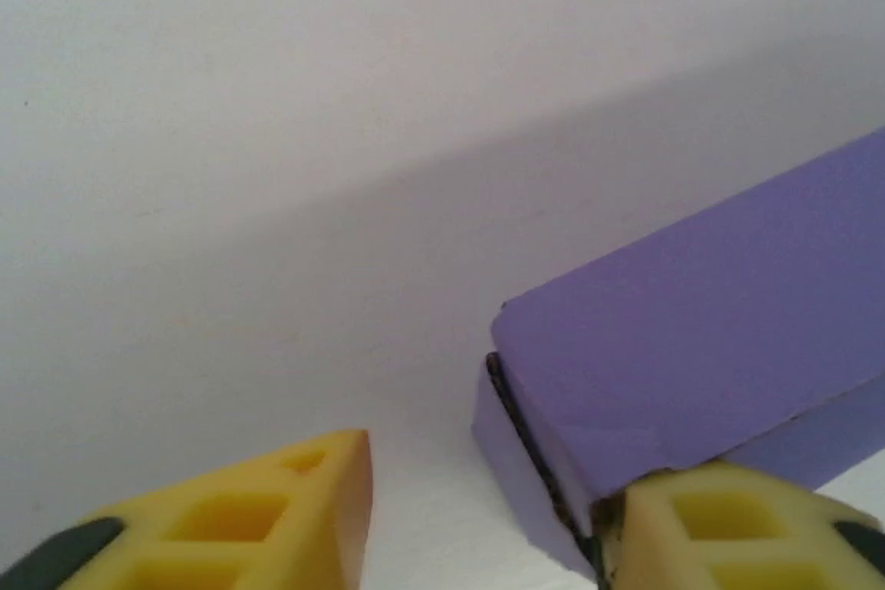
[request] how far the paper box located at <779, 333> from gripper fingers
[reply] 4.7 centimetres
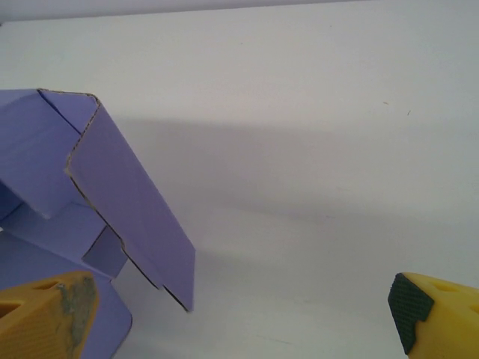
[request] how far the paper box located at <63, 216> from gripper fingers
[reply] 22.2 centimetres
